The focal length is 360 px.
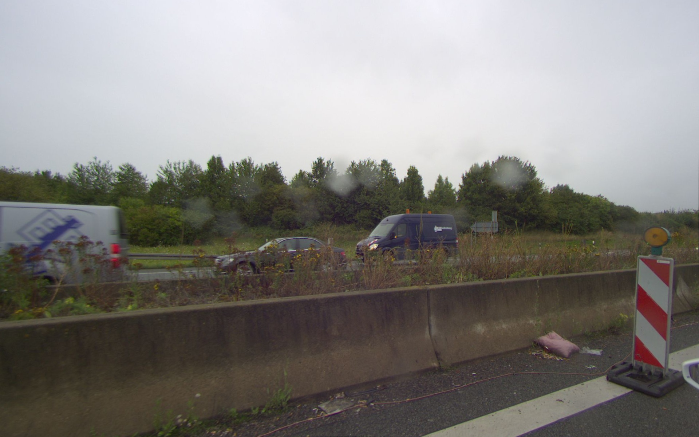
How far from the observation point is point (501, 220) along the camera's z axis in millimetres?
50963

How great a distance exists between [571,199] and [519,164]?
1130 cm

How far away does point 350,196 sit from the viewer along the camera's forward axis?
174 ft

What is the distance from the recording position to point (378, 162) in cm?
5828

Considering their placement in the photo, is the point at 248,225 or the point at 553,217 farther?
the point at 553,217

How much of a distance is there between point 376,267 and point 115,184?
69.7 m

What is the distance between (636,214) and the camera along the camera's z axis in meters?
58.5

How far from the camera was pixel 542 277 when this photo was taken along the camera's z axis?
482 cm

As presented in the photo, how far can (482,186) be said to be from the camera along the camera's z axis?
53.4 meters

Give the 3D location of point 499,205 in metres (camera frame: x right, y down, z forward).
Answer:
(21.35, -2.22, 52.04)

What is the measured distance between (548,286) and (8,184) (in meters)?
34.5

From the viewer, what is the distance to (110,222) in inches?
238

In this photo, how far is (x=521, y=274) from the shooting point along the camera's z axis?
17.6ft

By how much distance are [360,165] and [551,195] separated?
29.8 m

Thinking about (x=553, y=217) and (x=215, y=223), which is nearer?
(x=215, y=223)

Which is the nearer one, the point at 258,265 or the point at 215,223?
the point at 258,265

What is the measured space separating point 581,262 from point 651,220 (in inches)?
2817

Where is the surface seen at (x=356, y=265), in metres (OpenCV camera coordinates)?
(0.07, 0.62, 5.19)

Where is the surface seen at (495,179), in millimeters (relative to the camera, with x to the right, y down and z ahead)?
(20834, -5836, 52150)

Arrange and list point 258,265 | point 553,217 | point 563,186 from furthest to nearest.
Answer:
point 563,186 → point 553,217 → point 258,265

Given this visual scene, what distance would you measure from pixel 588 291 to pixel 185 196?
57609 mm

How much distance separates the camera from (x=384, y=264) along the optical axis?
4727 mm

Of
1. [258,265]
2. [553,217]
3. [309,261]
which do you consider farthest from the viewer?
[553,217]
